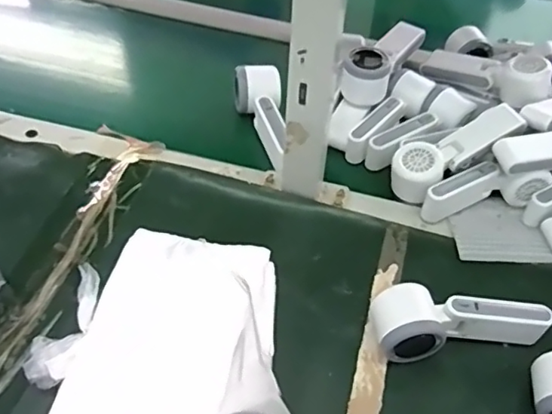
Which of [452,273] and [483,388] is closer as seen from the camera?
[483,388]

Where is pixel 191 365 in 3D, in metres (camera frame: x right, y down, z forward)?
(-0.069, 0.131, 0.458)

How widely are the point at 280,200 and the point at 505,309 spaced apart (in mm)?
261

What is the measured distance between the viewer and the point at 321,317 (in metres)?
0.532

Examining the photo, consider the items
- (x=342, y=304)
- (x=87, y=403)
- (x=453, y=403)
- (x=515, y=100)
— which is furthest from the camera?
(x=515, y=100)

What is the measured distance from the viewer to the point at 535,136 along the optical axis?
62.3cm

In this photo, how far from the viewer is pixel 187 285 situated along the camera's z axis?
0.507 metres

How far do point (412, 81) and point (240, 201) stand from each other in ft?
0.945

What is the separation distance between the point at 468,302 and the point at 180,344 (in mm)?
258

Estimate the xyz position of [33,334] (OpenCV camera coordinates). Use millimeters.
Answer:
(-214, 114, 507)

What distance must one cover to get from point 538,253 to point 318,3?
354 millimetres

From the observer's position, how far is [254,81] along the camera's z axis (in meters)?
0.721

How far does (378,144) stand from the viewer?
66.5cm

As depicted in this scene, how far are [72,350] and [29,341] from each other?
8.5 centimetres

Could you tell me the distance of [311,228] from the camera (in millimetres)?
596

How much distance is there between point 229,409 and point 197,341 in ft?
0.535

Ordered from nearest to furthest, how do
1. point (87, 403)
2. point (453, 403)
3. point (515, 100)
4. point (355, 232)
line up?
point (87, 403) < point (453, 403) < point (355, 232) < point (515, 100)

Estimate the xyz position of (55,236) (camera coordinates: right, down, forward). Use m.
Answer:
(-0.223, 0.031, 0.588)

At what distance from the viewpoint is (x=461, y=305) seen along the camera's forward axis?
1.618 ft

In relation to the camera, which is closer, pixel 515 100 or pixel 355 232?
pixel 355 232

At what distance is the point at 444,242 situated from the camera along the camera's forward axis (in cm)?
60.0

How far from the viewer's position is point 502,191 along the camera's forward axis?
2.092ft

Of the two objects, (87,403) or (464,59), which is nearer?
(87,403)
